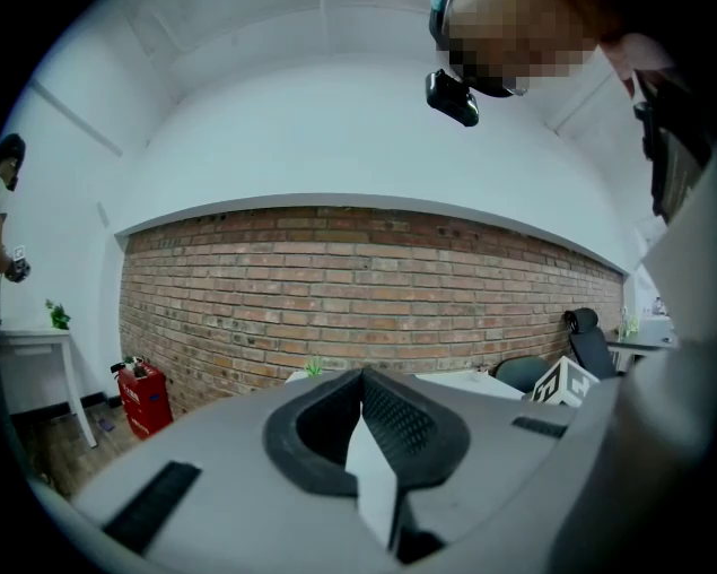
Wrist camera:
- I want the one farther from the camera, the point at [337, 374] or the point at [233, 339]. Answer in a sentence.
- The point at [233, 339] is the farther one.
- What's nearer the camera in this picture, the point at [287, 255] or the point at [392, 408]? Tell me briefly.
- Closer: the point at [392, 408]
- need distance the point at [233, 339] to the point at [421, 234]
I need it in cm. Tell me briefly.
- approx 94.8 cm
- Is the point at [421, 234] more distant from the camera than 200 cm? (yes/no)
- No
